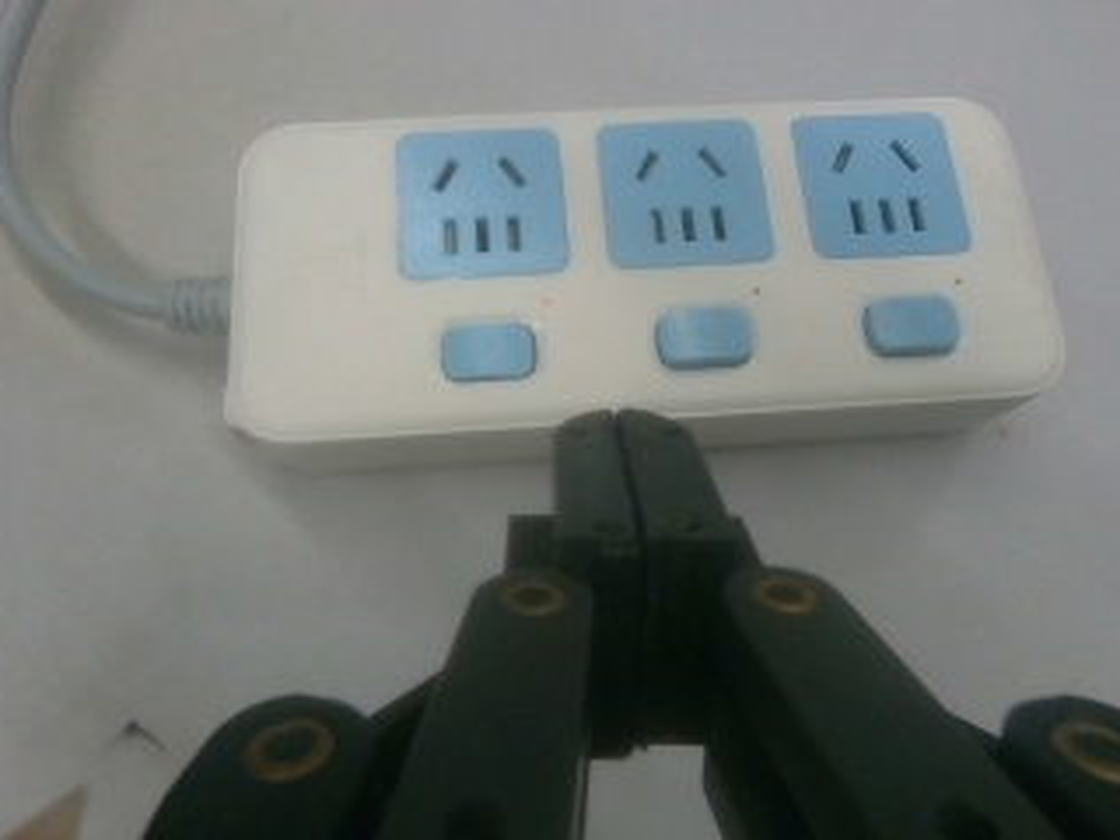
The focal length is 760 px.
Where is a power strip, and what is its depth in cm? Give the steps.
Position in the image: (754, 271)
Edge pixels: (234, 301), (1041, 261)
Size in pixels = √((1041 − 234)² + (301 − 261)²) = 808 px
Physical size ≈ 16.4 cm
Distance from the camera = focal length × physical size ÷ size in pixels = 760 × 16.4 ÷ 808 = 15.4 cm
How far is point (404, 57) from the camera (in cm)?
19.9
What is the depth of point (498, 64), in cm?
19.9
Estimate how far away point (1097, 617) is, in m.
0.167
